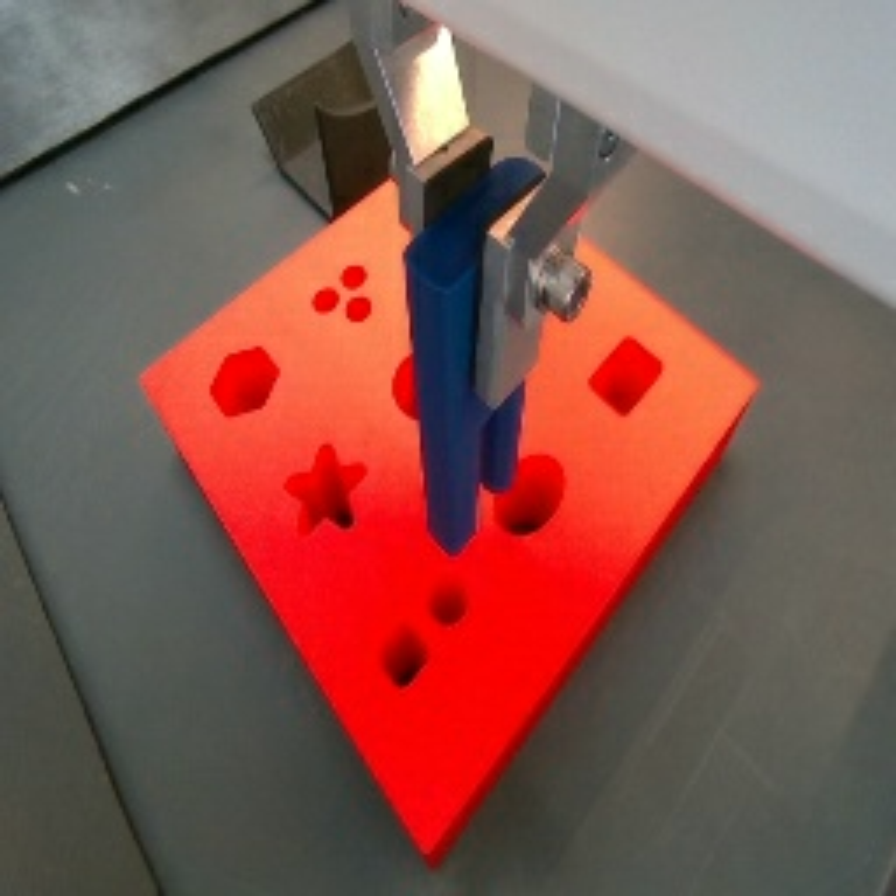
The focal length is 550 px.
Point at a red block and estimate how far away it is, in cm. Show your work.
Location: (292, 407)
Edges: (193, 334), (604, 619)
Apparent size = sqrt((604 - 193)^2 + (619 - 334)^2) = 500 px
Physical size ≈ 23.6 cm
Distance = focal length * physical size / apparent size = 550 * 23.6 / 500 = 26.0 cm
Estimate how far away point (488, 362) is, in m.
0.129
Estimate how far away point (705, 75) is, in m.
0.061
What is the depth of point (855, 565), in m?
0.282
